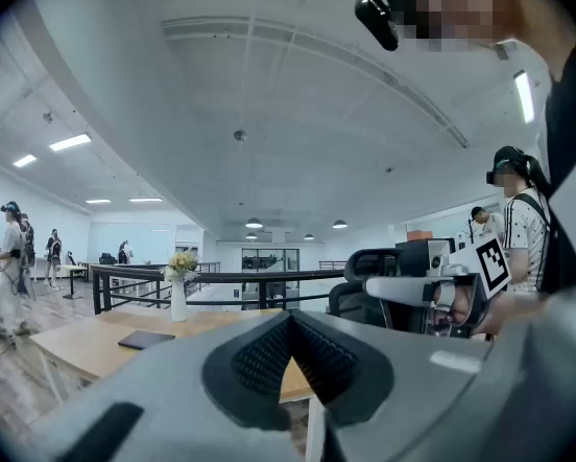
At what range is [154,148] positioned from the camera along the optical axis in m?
1.52

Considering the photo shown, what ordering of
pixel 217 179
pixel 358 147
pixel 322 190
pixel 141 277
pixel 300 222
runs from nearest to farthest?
pixel 141 277 → pixel 358 147 → pixel 217 179 → pixel 322 190 → pixel 300 222

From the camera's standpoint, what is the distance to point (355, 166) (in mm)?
3191

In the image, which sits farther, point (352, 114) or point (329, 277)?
point (352, 114)

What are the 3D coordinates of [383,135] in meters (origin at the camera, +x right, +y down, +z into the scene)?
(1.713, -1.730, 2.356)

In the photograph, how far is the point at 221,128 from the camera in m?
2.29

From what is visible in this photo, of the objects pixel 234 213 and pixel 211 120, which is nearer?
pixel 211 120

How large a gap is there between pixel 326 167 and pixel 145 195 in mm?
5024

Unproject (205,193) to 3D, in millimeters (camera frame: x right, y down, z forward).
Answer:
(-2015, -913, 3541)

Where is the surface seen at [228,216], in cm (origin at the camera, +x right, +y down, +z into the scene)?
(-217.0, -51.9, 549.8)

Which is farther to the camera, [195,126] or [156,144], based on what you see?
[195,126]

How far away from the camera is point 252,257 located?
670.8 centimetres

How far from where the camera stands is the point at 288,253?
7051 millimetres

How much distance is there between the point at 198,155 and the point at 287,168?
1.85 meters

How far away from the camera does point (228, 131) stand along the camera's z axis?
235.9 cm

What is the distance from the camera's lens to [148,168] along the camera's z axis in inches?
60.00

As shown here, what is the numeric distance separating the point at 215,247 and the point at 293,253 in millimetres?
3394

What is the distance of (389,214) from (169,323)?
227.88 inches

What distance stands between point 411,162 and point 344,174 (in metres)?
1.56

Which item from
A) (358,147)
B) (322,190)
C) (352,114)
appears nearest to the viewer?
(352,114)

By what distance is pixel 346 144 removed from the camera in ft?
8.76

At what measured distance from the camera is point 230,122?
87.17 inches

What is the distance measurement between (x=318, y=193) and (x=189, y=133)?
333.1cm
